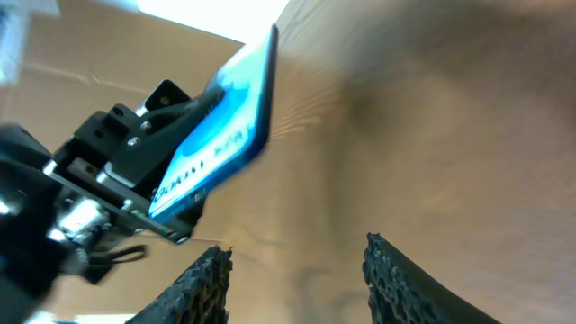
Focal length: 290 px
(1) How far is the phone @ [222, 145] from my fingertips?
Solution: Approximately 5.8 centimetres.
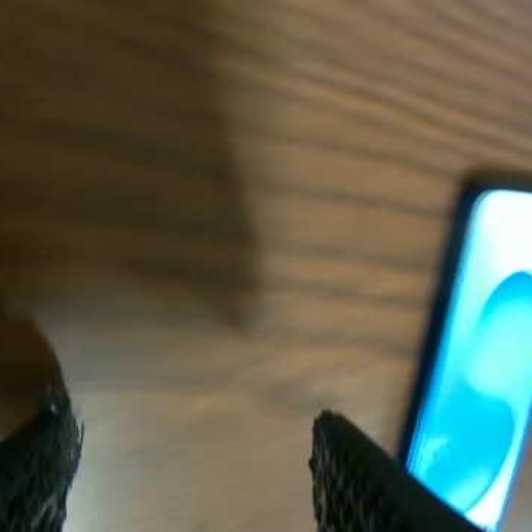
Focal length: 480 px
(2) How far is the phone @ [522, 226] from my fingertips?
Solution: Approximately 13.6 centimetres.
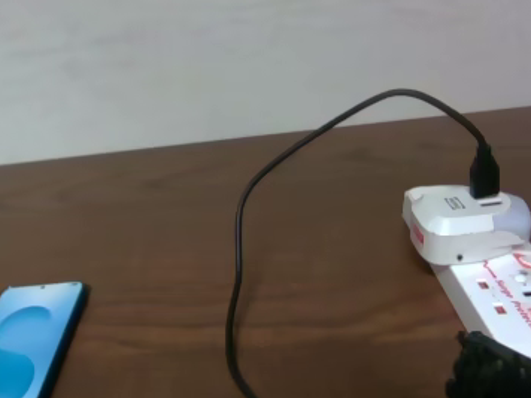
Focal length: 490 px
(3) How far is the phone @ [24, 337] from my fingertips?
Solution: Approximately 28.6 centimetres.
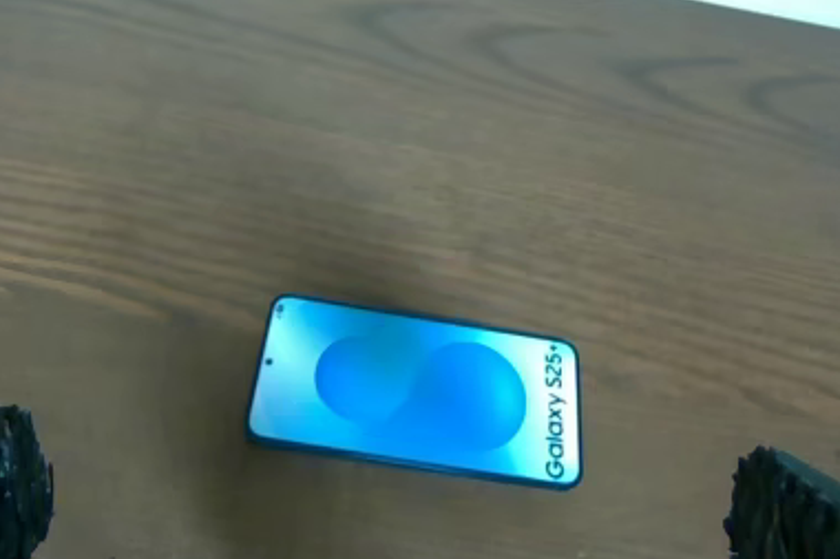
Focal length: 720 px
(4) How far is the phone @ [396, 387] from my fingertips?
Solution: Approximately 25.0 centimetres.
